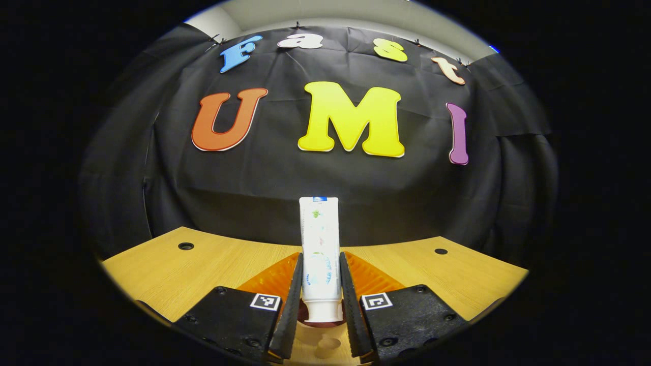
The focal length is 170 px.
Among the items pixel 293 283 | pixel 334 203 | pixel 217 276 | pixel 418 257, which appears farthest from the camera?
pixel 418 257

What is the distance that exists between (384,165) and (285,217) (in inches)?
13.67

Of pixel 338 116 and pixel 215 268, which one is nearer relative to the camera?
pixel 215 268

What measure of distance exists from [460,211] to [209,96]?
1141 mm

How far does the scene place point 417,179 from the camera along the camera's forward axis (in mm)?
488

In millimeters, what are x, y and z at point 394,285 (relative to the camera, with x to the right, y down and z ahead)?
(44, 69, 76)

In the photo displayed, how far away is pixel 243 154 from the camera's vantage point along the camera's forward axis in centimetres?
43.6

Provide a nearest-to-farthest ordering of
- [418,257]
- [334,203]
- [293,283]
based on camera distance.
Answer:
[293,283] → [334,203] → [418,257]

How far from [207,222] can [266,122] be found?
417 mm

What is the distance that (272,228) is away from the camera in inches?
17.80

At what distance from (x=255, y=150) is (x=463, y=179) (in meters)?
0.786

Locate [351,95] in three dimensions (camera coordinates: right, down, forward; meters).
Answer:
(0.093, -0.348, 0.457)

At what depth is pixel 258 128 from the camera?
0.440 meters

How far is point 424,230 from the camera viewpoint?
0.509 metres

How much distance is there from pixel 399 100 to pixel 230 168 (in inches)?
25.39

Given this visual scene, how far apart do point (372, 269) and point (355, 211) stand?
378 mm

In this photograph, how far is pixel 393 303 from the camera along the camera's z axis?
54mm

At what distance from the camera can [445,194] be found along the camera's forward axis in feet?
1.622

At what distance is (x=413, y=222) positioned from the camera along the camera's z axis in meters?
0.500

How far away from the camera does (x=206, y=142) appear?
0.420 meters

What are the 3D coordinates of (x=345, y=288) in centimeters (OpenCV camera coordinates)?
(1.3, 6.9, 7.9)

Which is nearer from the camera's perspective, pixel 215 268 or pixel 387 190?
pixel 215 268
